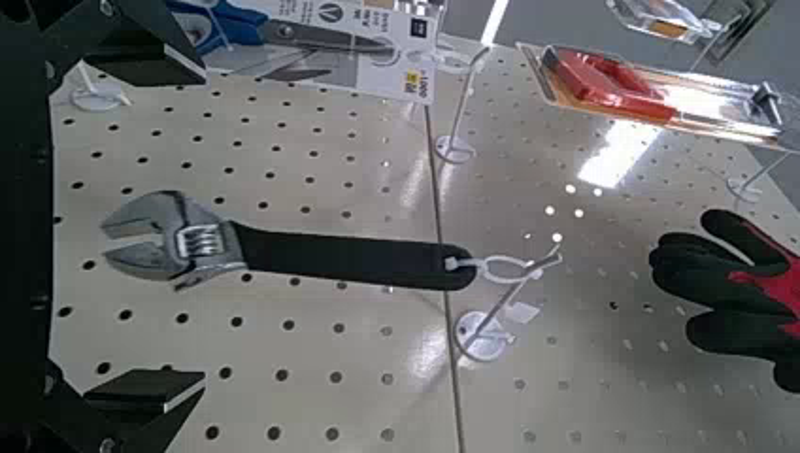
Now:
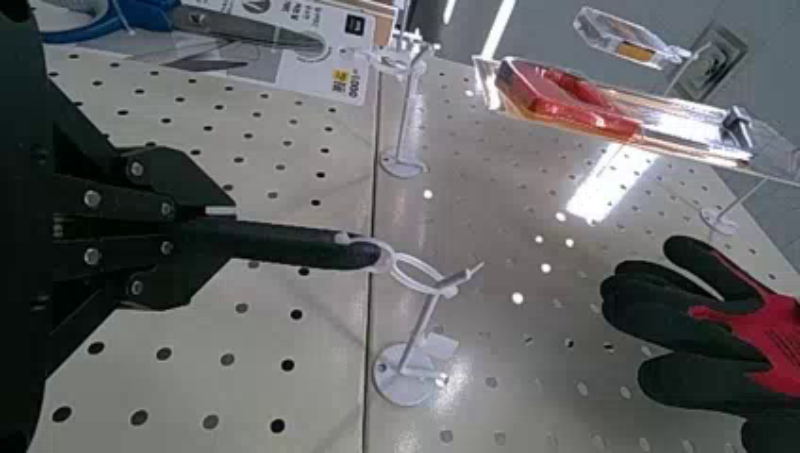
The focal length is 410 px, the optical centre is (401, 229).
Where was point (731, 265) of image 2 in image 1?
[760, 234]
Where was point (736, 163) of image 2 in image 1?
[766, 140]
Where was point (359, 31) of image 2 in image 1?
[422, 33]
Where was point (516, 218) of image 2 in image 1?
[559, 195]
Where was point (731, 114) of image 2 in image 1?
[761, 90]
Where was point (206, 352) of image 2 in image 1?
[321, 322]
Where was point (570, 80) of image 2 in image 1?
[610, 65]
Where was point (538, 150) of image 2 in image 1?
[574, 128]
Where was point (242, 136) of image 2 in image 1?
[312, 131]
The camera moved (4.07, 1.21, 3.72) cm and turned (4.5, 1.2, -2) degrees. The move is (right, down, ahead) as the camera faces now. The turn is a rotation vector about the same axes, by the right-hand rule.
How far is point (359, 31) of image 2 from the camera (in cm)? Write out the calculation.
Same point in image 1: (422, 33)
Lens distortion: small
Without the rotation = (422, 33) rotated by (-4.5, -1.2, 2) degrees = (419, 72)
Parallax in x = 419 - 359 = 60 px
Pixels from centre = 419 - 401 = 18 px
Depth = (focal length · move right - pixels from centre · move ahead) / parallax = (410 · 4.07 - 18 · 3.72) / 60 = (1668.7 - 66.96) / 60 = 1601.74 / 60 = 26.7 cm
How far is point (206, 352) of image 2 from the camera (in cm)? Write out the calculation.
Same point in image 1: (321, 322)
Lens distortion: small
Without the rotation = (321, 322) rotated by (-4.5, -1.2, 2) degrees = (306, 354)
Parallax in x = 306 - 206 = 100 px
Pixels from centre = 306 - 401 = -95 px
Depth = (focal length · move right - pixels from centre · move ahead) / parallax = (410 · 4.07 - (-95) · 3.72) / 100 = (1668.7 - (-353.4)) / 100 = 2022.1 / 100 = 20.2 cm
